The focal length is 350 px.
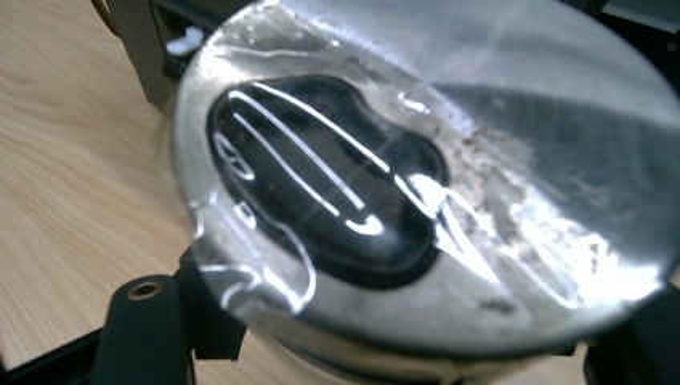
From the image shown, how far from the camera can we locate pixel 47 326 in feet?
0.651

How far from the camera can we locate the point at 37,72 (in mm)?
330

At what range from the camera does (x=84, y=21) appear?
15.42 inches

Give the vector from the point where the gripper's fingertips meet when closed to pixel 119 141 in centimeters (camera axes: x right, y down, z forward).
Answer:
(-19.3, -4.8, 17.7)

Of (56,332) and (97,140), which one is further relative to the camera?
(97,140)

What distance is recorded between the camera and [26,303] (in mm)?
204

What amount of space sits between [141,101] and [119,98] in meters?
0.021

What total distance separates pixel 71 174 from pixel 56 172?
11 mm

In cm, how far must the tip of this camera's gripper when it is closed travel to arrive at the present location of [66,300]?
20.6

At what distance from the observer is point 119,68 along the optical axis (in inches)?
13.74

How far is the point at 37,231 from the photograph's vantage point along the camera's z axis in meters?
0.233

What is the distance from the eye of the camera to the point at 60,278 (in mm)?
216

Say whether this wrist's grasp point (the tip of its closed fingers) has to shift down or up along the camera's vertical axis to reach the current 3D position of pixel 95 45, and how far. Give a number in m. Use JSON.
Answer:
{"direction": "up", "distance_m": 0.162}

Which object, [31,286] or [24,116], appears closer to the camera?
[31,286]

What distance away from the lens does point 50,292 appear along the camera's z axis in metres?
0.210

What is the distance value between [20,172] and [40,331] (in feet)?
0.437

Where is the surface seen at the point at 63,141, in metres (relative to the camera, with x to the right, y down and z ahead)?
(-0.225, -0.041, 0.282)

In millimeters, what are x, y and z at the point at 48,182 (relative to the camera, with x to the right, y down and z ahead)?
(-216, -7, 258)

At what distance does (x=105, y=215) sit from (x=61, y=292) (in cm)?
5.7

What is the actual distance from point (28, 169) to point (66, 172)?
27 millimetres

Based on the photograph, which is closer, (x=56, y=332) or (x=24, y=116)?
(x=56, y=332)

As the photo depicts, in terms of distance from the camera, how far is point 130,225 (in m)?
0.244

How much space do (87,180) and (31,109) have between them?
0.344ft

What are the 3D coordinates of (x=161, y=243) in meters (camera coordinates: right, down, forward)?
(-0.122, 0.035, 0.238)
